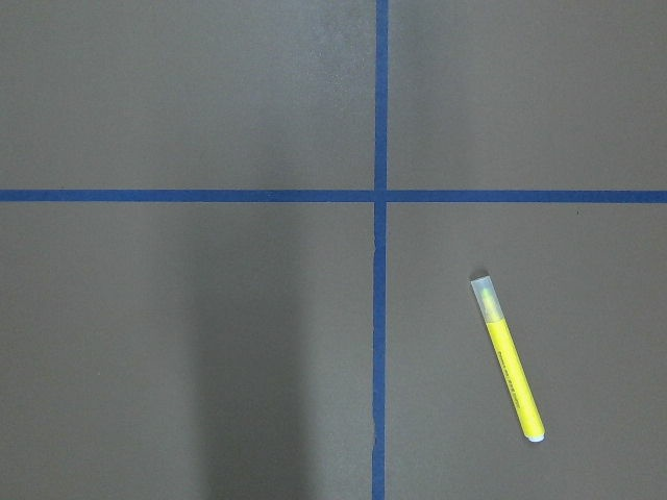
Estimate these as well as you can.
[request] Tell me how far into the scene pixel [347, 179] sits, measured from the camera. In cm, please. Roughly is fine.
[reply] Around 40 cm
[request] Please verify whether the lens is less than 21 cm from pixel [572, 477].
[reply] No
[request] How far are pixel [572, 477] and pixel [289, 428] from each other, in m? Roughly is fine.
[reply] Around 0.23 m
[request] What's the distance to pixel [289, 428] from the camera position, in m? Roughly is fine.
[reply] Around 0.39 m
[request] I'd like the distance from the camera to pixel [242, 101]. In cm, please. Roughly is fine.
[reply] Around 40 cm
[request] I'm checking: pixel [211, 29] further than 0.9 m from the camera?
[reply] No
